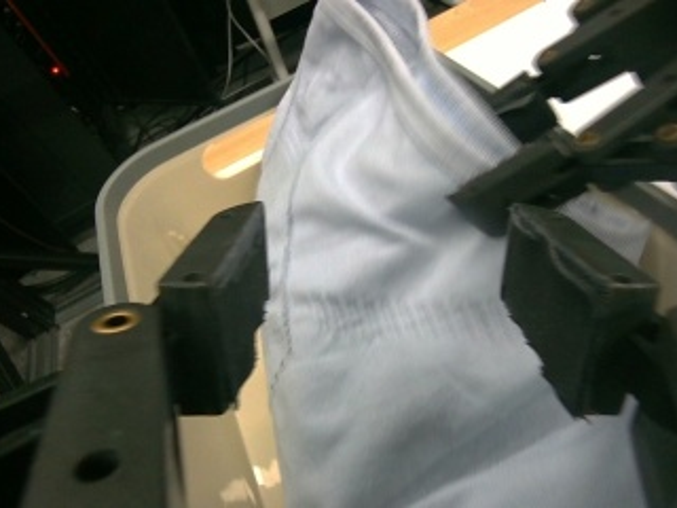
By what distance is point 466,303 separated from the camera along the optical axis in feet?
0.550

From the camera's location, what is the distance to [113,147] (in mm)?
1648

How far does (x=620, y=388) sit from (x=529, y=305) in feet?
0.074

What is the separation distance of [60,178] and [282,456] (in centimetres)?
142.4

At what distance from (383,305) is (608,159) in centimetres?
8.8

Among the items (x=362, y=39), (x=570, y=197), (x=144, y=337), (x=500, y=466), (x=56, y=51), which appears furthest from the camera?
(x=56, y=51)

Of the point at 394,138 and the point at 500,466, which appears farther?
the point at 394,138

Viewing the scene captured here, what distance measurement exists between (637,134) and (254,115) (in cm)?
20.1

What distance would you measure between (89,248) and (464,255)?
147.6 centimetres

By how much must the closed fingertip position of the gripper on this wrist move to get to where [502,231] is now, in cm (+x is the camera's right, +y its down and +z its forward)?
(4.3, -1.0, 4.7)

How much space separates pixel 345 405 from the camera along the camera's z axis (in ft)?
0.532

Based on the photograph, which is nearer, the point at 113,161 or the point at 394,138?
the point at 394,138

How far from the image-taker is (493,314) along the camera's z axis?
16.7cm

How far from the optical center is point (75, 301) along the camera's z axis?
1368 mm

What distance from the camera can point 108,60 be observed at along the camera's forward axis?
5.172ft

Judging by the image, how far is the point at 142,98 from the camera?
1.684 m

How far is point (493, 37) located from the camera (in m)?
0.396

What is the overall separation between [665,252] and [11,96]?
144.3cm

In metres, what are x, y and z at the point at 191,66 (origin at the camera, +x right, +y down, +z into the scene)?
(-0.483, -0.618, 1.527)

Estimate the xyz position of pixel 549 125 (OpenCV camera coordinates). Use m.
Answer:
(0.078, -0.048, 0.167)

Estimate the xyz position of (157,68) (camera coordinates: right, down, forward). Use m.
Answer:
(-0.607, -0.625, 1.564)

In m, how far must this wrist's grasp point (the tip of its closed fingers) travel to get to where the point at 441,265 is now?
0.065

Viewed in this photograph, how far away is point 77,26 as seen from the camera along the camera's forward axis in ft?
4.926

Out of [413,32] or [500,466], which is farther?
[413,32]

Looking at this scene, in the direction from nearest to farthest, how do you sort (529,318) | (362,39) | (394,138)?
1. (529,318)
2. (394,138)
3. (362,39)

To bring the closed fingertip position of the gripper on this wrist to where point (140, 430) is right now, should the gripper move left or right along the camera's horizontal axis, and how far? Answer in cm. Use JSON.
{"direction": "left", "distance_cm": 3.7}

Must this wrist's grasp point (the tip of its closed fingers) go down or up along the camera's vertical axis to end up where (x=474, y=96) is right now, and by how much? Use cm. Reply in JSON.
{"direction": "up", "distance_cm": 6.0}
